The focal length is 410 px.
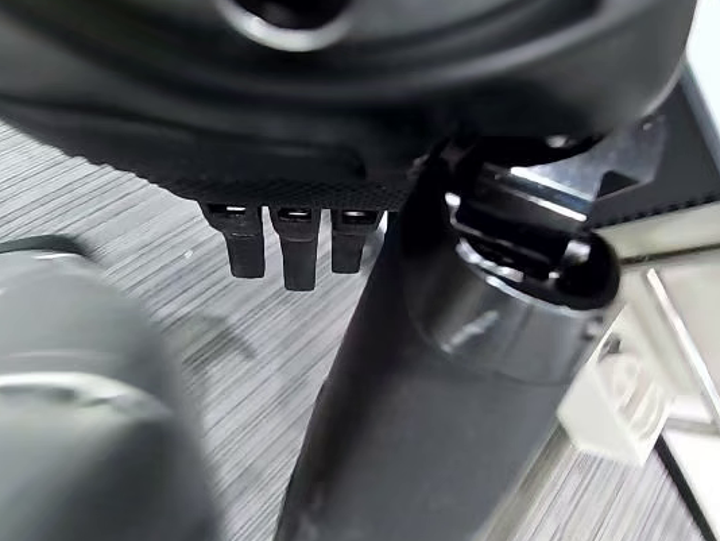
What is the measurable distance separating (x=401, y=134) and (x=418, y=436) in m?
0.067

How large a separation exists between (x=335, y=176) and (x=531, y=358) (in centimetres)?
5.1

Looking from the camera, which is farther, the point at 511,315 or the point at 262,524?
the point at 262,524

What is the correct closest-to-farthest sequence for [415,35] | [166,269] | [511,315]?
[415,35] < [511,315] < [166,269]

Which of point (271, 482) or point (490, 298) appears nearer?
point (490, 298)

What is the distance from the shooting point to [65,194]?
540mm

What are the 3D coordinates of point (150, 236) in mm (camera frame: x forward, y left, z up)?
(580, 299, 48)

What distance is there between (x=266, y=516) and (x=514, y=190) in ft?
2.263

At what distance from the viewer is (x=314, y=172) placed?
7.4 centimetres

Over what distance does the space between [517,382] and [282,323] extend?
0.608m

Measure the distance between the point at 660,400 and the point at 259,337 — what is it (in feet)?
2.815

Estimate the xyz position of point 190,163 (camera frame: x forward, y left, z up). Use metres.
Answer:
(0.069, 0.029, 0.018)

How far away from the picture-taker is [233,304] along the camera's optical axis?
628 mm

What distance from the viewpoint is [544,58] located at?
0.053 metres

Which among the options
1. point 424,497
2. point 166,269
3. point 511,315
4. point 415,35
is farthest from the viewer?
point 166,269

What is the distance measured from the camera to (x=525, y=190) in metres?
0.081

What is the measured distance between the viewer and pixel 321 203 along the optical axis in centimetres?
9.1

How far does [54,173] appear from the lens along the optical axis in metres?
0.538

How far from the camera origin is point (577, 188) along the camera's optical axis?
0.079 metres

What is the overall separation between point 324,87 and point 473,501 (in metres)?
0.096

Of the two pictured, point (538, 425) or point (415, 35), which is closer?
point (415, 35)

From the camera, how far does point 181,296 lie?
591mm

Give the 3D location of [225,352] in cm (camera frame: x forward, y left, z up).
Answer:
(61.5, 20.4, -12.5)
